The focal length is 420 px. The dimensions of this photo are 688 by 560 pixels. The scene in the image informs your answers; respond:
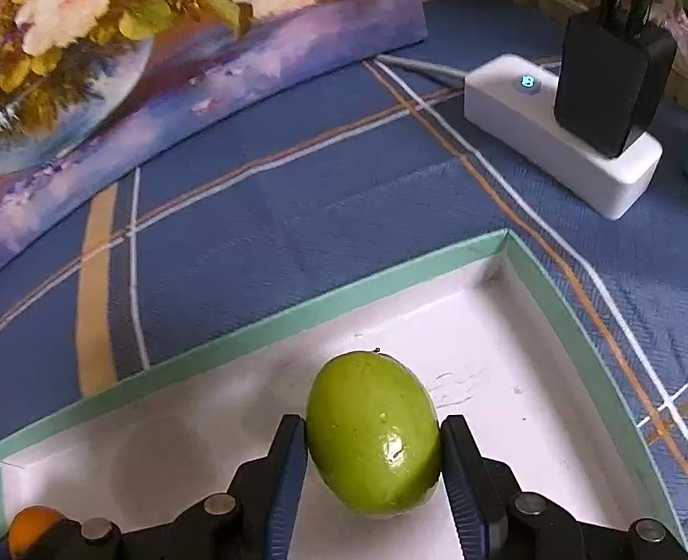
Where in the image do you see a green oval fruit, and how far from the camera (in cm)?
(373, 441), 10.1 cm

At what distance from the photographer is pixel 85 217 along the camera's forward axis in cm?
26.8

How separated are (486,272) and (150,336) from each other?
158mm

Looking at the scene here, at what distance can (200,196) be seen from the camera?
0.788 ft

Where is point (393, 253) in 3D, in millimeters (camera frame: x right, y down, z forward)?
(23, -12, 190)

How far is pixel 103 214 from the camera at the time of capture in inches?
10.28

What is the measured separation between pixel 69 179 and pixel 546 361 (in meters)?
0.332

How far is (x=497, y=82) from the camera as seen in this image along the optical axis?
0.205 m

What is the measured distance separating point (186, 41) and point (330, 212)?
169mm

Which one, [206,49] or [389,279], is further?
[206,49]

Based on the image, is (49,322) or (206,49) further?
(206,49)

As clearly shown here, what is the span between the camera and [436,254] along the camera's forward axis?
0.486ft

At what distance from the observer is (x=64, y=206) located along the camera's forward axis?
0.898 ft

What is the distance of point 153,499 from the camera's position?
14.9cm

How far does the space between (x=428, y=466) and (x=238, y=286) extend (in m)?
0.128

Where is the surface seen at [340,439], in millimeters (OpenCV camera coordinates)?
(-1, 42, 104)

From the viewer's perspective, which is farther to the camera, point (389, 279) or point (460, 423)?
point (389, 279)

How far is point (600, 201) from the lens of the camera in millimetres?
176
